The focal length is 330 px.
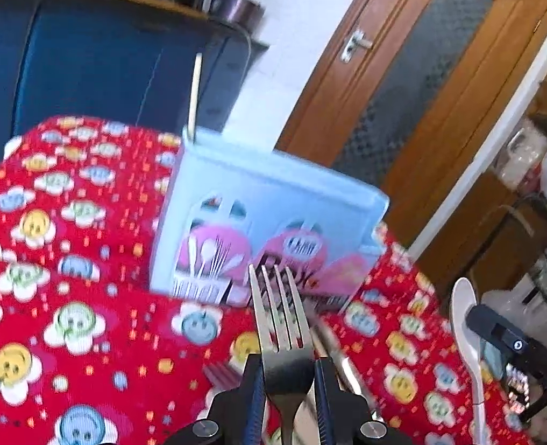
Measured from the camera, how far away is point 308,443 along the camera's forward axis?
0.17m

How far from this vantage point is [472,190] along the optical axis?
4.283 ft

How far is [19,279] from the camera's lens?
0.18m

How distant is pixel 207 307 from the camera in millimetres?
238

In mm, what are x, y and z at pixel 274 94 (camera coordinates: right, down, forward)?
(-1, -634, 1561)

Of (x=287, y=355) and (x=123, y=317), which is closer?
(x=287, y=355)

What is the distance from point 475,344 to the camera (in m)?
0.17

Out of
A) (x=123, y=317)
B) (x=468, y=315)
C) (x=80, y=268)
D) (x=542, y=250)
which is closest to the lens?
(x=468, y=315)

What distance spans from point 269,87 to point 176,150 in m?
1.24

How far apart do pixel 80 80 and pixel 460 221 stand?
1465 mm

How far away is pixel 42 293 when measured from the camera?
18.1cm

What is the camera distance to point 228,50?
121.3 centimetres

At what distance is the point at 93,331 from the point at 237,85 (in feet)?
4.98

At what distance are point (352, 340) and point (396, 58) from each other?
4.777 ft

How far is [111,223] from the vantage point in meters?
0.27

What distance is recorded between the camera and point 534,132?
1028 mm

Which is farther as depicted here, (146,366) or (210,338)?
(210,338)

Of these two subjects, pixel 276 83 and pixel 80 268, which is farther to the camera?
pixel 276 83

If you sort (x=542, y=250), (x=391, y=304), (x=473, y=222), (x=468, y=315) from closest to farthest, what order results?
1. (x=468, y=315)
2. (x=391, y=304)
3. (x=542, y=250)
4. (x=473, y=222)

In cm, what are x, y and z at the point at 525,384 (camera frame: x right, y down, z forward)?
(44.0, 26.2, 40.3)

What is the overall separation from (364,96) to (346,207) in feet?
4.54

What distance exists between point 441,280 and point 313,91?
1.03 meters

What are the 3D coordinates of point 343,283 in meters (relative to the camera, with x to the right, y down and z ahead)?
(0.062, 0.053, 0.283)
